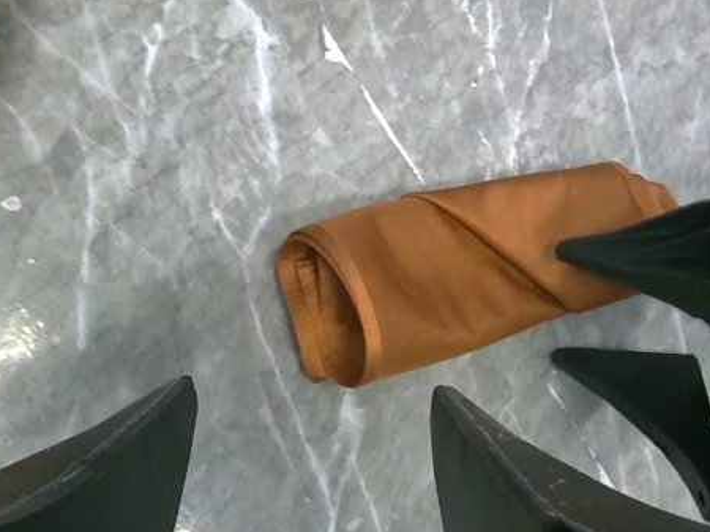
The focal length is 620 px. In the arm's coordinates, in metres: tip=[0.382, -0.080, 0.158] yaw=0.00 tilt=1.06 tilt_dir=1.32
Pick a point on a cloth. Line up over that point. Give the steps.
Cloth: at (403, 284)
Where the gripper would land: (197, 397)
Gap right in the picture ≈ 0.087 m
Gap up in the picture ≈ 0.053 m
Picture right, in the arm's axes = (cos(yaw), sin(yaw)) = (cos(0.00), sin(0.00)) = (1.000, 0.000)
Picture up, in the arm's axes = (-sin(yaw), cos(yaw)) = (0.000, 1.000)
Move = gap right × picture right + gap up × picture up = 0.087 × (1.000, 0.000) + 0.053 × (0.000, 1.000) = (0.087, 0.053) m
Target = tip + move = (0.382, -0.080) + (0.087, 0.053) = (0.469, -0.027) m
Length of the move = √(0.087² + 0.053²) = 0.102 m
Already lined up (within 0.02 m)? 0.102 ≥ 0.02, so no
